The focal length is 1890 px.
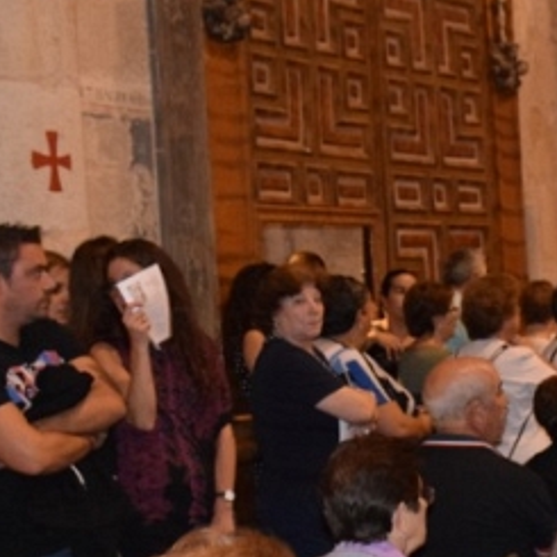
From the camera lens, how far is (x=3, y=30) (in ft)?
24.3

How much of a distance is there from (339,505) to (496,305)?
3067mm

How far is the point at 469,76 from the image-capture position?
11.1 meters

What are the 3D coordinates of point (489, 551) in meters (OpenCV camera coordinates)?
(0.54, 0.69, 4.76)

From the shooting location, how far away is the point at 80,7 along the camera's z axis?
819 cm

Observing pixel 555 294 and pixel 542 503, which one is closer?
pixel 542 503

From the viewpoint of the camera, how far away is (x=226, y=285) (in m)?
8.73

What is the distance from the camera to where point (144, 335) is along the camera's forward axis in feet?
16.3

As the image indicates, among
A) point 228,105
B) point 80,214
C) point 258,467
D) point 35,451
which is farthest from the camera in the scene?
point 228,105

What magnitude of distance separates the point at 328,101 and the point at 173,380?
4.82 m

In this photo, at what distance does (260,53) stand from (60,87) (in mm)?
1883

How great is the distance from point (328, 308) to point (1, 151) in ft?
6.49

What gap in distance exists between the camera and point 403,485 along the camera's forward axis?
3799mm

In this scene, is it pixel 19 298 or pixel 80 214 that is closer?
pixel 19 298

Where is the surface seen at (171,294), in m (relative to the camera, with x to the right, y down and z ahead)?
(-0.29, 0.04, 5.18)

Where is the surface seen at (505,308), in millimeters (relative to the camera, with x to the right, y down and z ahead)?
(817, 105, 6780)

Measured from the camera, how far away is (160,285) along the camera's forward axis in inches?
195

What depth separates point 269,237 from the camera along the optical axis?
922 cm

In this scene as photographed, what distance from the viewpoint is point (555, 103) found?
1229 cm

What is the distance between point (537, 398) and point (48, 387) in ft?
5.61

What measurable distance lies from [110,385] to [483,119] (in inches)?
261

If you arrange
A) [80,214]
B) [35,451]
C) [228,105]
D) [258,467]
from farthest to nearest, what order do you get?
[228,105]
[80,214]
[258,467]
[35,451]

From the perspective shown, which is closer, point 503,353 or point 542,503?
point 542,503
